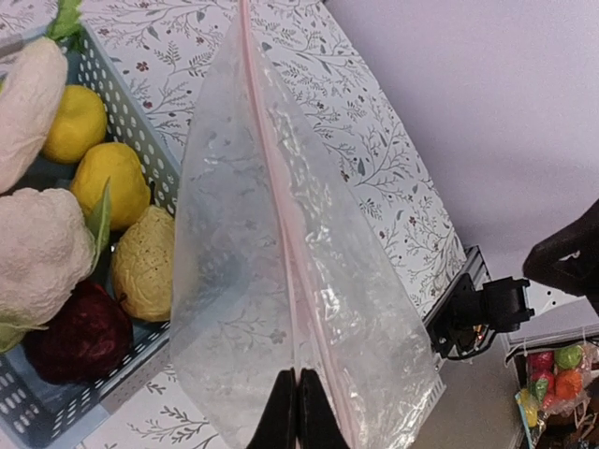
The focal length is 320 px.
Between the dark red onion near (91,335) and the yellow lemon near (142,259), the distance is 2.5 inches.
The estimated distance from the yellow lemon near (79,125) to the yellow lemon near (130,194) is 3.1 inches.
